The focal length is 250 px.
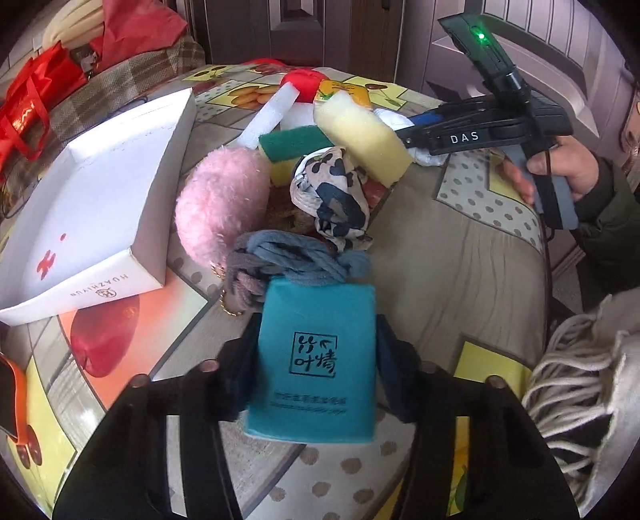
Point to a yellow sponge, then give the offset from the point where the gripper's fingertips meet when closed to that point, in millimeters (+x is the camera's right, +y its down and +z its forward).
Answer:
[360, 135], offset (24, -104, -9)

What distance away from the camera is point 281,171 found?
0.16 meters

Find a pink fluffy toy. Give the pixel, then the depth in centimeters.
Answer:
(220, 204), 10.4 centimeters

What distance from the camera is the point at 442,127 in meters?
0.14

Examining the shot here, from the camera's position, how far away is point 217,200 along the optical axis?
0.10m

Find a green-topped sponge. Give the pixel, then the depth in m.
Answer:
[296,144], 0.168 m

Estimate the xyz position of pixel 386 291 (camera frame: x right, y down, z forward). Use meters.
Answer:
(0.040, 0.017, 0.135)

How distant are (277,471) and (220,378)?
61 mm

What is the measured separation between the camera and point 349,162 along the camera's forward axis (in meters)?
0.12

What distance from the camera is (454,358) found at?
0.362 feet

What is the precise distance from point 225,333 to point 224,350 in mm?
39

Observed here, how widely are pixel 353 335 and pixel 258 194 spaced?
81 mm

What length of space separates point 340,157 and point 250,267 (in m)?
0.07

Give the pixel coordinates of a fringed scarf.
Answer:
[579, 379]

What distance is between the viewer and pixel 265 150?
0.539 feet

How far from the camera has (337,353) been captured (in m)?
0.09

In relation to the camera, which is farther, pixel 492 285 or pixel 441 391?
pixel 492 285

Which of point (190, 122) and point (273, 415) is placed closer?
point (273, 415)

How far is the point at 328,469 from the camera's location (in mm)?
83

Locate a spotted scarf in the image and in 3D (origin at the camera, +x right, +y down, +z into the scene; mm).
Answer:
[336, 192], at (9, -31, 108)

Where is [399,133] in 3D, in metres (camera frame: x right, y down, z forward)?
(0.071, -0.109, 0.181)

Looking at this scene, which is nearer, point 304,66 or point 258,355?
point 258,355

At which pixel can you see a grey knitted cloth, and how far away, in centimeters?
(296, 256), 10.5 centimeters
